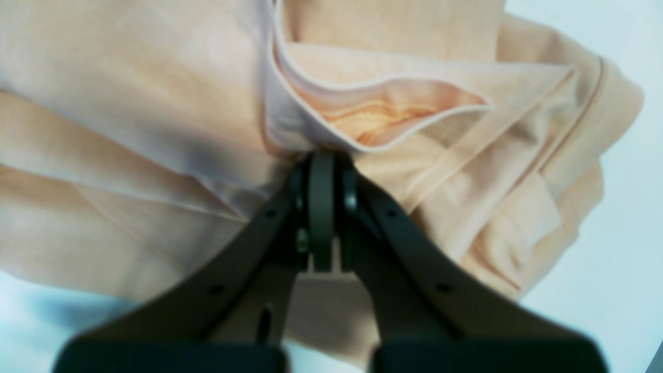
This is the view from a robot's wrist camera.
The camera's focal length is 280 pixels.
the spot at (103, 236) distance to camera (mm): 126
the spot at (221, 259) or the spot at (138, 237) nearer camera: spot at (221, 259)
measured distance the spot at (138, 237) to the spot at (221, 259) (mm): 87
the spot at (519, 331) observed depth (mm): 48
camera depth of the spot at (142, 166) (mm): 119
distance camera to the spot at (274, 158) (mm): 113
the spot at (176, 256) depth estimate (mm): 129
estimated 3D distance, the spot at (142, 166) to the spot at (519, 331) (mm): 136
